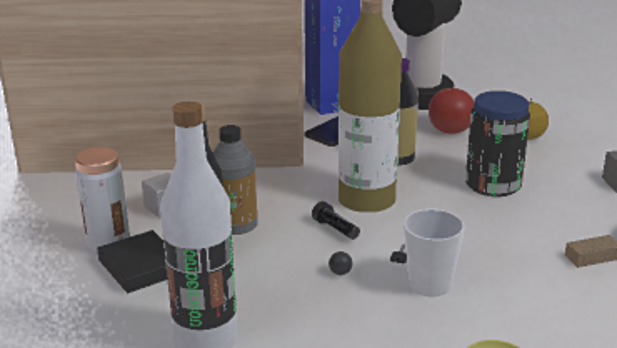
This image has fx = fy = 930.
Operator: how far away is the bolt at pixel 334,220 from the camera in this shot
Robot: 1.31 m
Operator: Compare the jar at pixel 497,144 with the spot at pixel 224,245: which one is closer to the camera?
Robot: The spot at pixel 224,245
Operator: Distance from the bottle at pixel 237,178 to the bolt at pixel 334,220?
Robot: 0.15 m
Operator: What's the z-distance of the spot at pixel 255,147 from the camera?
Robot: 1.48 m
